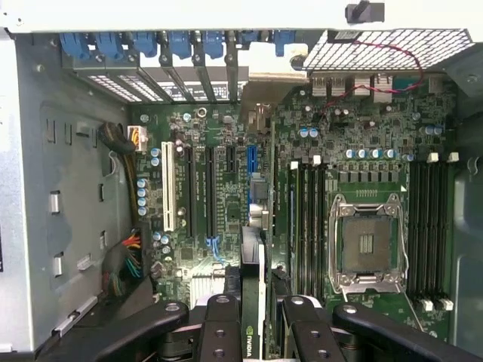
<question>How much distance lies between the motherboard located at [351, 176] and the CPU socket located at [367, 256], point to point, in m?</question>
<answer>0.084 meters</answer>
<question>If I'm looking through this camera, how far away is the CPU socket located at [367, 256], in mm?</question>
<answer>301 millimeters</answer>
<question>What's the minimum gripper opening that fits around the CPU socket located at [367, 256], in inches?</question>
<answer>3.1 inches</answer>
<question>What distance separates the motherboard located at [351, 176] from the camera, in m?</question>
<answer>0.294 meters</answer>
